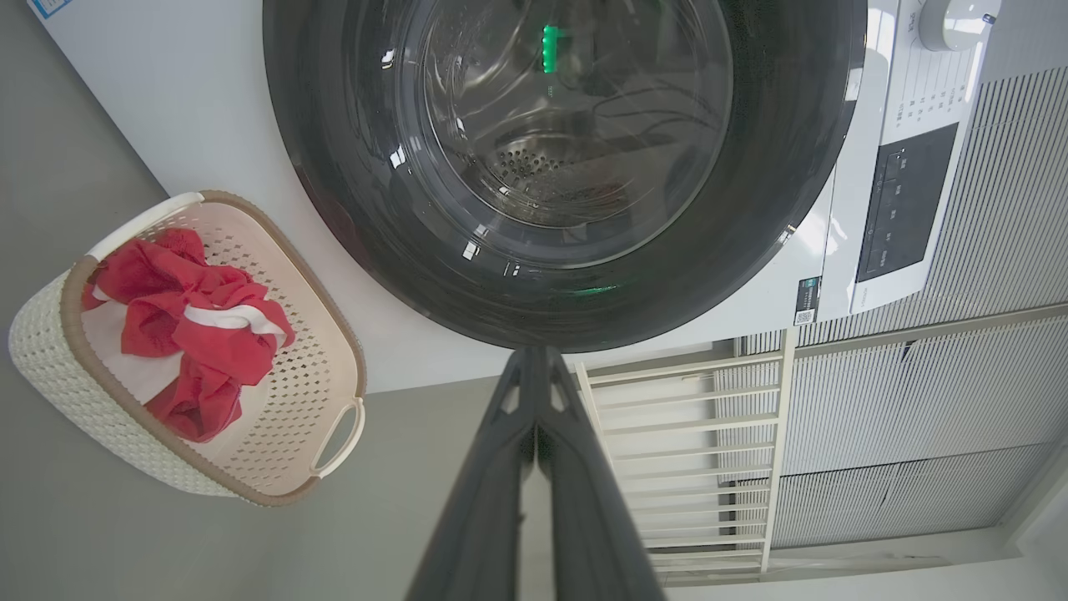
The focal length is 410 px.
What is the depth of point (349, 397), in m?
0.530
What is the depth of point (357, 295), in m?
0.514
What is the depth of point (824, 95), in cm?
30.6
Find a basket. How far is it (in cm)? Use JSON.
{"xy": [257, 464], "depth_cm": 45.9}
